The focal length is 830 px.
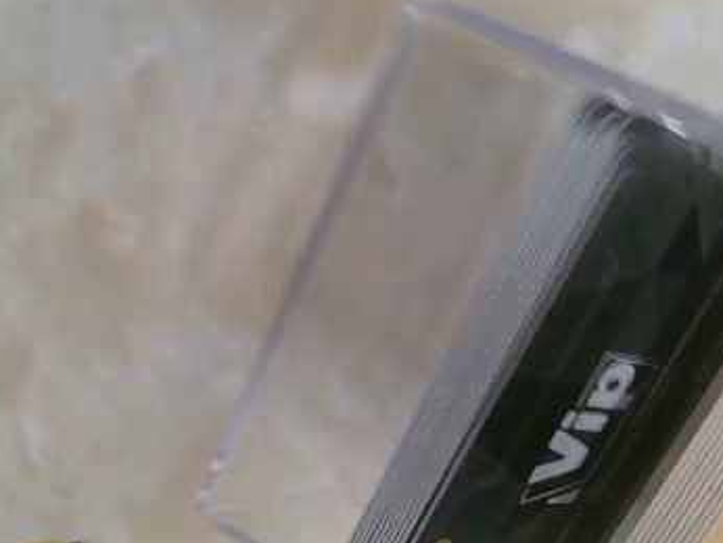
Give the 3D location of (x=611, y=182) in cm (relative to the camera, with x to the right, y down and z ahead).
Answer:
(3.3, -1.2, 11.3)

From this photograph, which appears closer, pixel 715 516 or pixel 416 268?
pixel 715 516

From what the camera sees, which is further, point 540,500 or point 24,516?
point 24,516

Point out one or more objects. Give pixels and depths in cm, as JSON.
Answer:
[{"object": "black card", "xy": [569, 408], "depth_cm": 13.3}]

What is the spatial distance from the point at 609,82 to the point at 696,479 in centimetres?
9.0

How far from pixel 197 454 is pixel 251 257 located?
6.1cm

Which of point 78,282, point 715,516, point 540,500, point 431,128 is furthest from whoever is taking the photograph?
point 78,282

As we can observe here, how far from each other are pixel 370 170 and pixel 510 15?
4.8 cm

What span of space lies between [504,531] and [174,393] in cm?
12.7

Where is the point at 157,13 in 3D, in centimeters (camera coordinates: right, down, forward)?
(-5.9, -7.4, 23.4)

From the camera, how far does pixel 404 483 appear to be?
0.423 ft

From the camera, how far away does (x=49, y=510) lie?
269mm

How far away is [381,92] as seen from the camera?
0.202m

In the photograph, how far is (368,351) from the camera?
20.8cm

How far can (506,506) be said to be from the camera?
13.8cm

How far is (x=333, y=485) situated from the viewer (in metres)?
0.215

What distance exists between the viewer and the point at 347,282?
0.689ft

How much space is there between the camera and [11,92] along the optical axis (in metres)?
0.266
